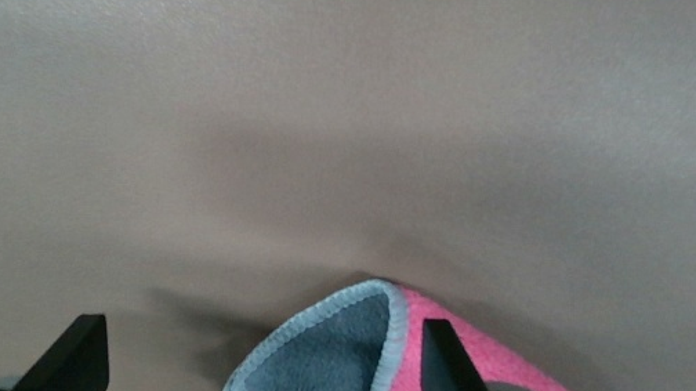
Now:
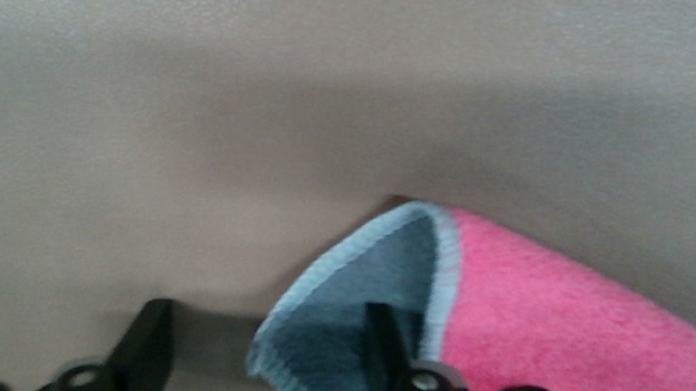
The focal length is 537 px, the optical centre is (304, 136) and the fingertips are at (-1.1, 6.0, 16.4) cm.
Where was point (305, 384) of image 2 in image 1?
out of view
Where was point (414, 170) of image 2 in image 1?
[381, 246]
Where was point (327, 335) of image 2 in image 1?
[293, 382]
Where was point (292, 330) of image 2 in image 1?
[263, 374]
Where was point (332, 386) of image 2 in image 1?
out of view
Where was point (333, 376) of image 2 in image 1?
out of view
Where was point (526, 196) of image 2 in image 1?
[469, 283]
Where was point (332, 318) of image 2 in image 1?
[298, 368]
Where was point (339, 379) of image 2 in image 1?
out of view
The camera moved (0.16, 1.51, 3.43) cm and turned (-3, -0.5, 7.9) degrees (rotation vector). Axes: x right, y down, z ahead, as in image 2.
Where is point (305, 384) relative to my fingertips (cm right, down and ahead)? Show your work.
Same point in image 1: out of view, so can't triangulate
Depth by eye ≈ 14.5 cm
Right of the camera = (x − centre x) × depth / focal length = (305 − 304) × 14.5 / 537 = 0.0 cm
Down from the camera = (y − centre y) × depth / focal length = (384 − 136) × 14.5 / 537 = 6.7 cm
Offset = (right, down, depth) − fingertips = (0.0, 6.7, 14.5) − (-1.1, 6.0, 16.4) = (1.1, 0.7, -1.9) cm
Between the fingers? yes
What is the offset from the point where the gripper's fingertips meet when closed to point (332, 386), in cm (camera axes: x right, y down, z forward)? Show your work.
Same point in image 1: out of view, so can't triangulate
Depth by eye ≈ 14.6 cm
Right of the camera = (x − centre x) × depth / focal length = (332 − 304) × 14.6 / 537 = 0.8 cm
Down from the camera = (y − centre y) × depth / focal length = (386 − 136) × 14.6 / 537 = 6.8 cm
Offset = (right, down, depth) − fingertips = (0.8, 6.8, 14.6) − (-1.1, 6.0, 16.4) = (1.9, 0.8, -1.8) cm
Between the fingers? yes
